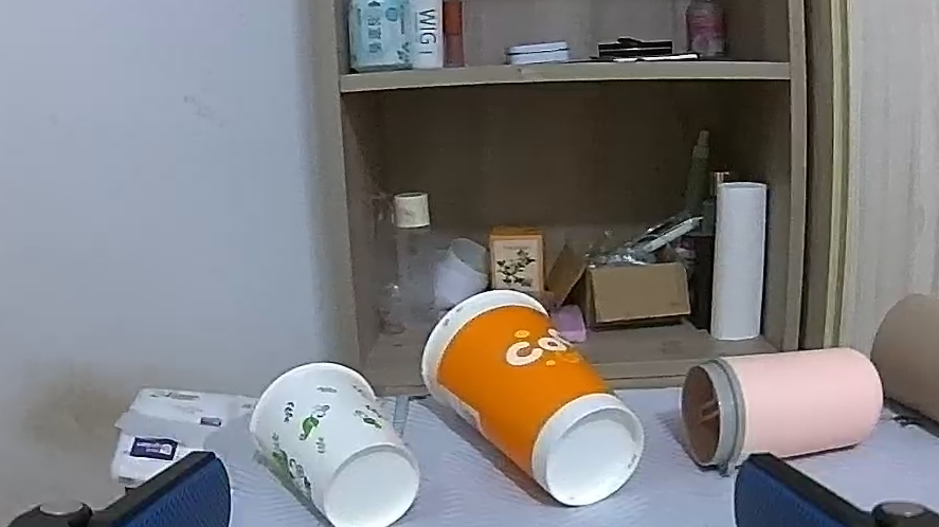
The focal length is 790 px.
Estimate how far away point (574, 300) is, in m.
0.99
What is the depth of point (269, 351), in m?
1.24
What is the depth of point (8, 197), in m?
1.19
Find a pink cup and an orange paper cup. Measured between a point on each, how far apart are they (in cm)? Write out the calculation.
Pink cup: pixel (819, 398), depth: about 41.6 cm
Orange paper cup: pixel (495, 360), depth: about 44.4 cm
Difference across the image: about 18.6 cm
Depth difference = 44.4 - 41.6 = 2.8 cm
Straight-line distance = sqrt(difference across the image^2 + depth difference^2) = sqrt(18.6^2 + 2.8^2) = 18.8 cm
